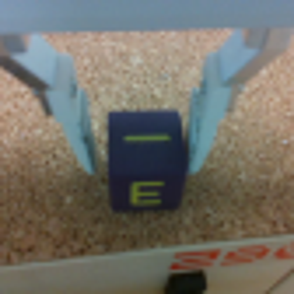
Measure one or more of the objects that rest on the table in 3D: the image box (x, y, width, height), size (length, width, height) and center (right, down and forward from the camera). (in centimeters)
- dark blue letter block: [108, 112, 78, 98], [3.4, 3.3, 3.7], [-0.1, 0.9, 17.6] cm

